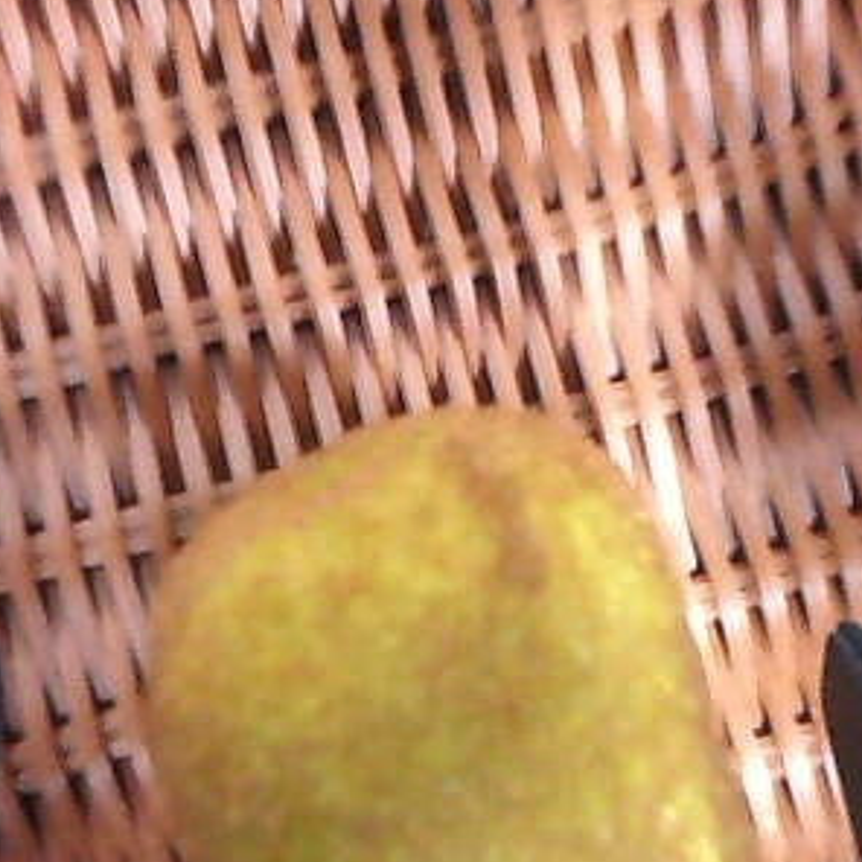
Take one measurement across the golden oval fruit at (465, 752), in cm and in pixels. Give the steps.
Actual size ≈ 4.8 cm
Opposite edges: (169, 808), (710, 707)
Size in pixels = √((710 − 169)² + (808 − 707)²) = 550 px
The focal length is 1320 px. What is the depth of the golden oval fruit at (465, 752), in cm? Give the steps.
Distance from the camera = focal length × actual size / size in pixels = 1320 × 4.8 / 550 = 11.5 cm
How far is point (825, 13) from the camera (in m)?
0.156
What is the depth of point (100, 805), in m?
0.150
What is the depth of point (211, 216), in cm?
15.2
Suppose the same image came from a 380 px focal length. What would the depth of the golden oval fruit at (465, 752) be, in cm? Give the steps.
Distance from the camera = focal length × actual size / size in pixels = 380 × 4.8 / 550 = 3.3 cm
